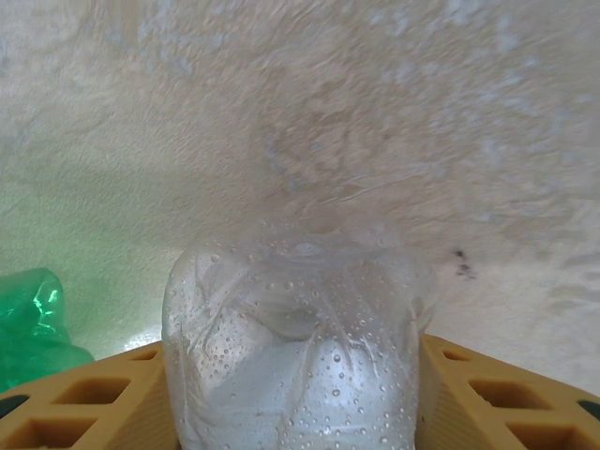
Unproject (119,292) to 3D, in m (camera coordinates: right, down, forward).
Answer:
(-0.062, 0.024, 0.127)

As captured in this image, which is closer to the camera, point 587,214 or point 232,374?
point 232,374

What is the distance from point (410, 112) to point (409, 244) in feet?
0.131

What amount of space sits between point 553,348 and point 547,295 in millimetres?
19

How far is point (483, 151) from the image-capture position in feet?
0.352

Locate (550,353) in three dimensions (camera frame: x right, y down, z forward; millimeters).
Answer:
(84, 44, 122)

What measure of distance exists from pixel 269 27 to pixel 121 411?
9.8 centimetres

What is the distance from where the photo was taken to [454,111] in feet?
0.345

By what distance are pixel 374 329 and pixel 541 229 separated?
71 millimetres

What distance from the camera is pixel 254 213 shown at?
117 millimetres

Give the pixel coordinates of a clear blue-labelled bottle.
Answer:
(292, 376)

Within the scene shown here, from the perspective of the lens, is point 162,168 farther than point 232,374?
Yes

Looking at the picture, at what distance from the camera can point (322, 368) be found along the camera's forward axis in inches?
2.91

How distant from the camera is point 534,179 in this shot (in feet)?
0.355

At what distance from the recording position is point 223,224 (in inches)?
4.67

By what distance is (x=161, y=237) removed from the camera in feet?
0.397

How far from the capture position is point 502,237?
11.3cm

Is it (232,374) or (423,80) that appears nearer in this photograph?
(232,374)
